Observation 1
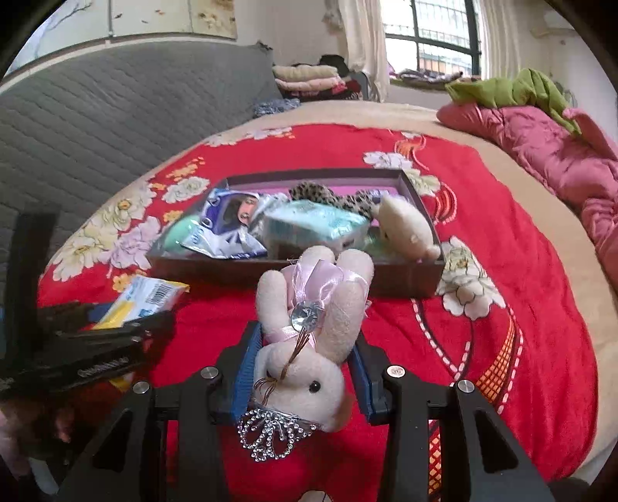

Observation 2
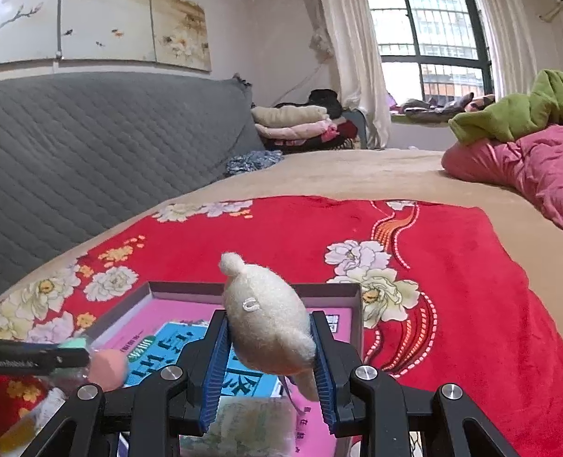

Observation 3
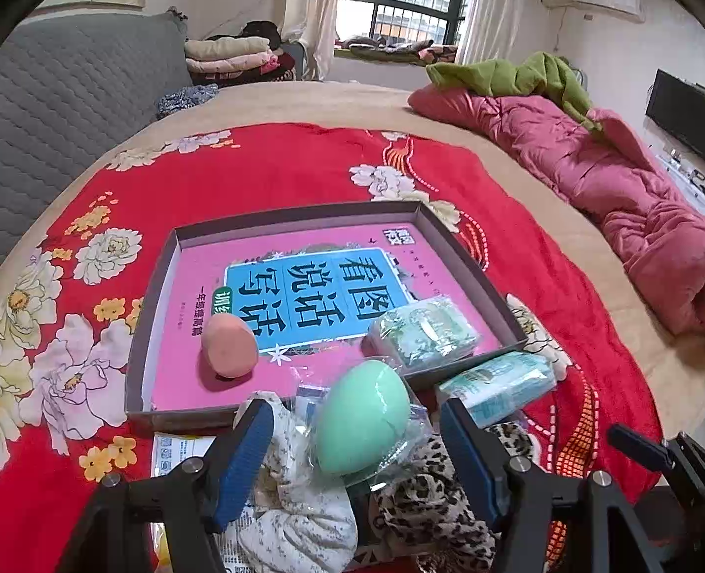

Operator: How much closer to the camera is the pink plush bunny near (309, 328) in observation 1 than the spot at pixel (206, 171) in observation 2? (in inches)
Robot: 46.9
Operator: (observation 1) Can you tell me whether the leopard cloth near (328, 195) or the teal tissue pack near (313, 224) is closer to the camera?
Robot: teal tissue pack
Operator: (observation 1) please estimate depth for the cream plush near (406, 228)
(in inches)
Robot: 6.2
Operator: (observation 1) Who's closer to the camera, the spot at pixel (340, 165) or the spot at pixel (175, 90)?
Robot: spot at pixel (340, 165)
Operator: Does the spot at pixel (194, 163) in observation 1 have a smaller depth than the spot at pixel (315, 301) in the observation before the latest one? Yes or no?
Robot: no
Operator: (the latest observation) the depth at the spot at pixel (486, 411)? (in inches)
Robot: 6.2
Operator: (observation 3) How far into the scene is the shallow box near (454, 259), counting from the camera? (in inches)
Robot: 12.1
